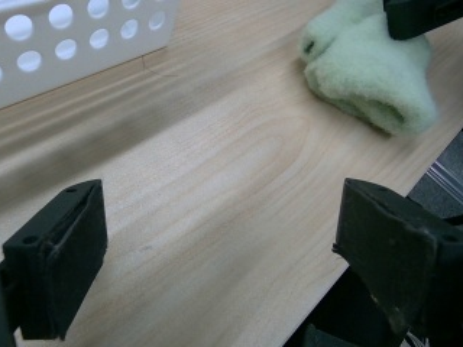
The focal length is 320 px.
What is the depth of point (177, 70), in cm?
16.5
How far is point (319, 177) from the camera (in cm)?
15.4
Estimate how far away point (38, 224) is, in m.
0.068
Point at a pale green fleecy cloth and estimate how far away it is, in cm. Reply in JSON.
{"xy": [365, 71], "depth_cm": 15.7}
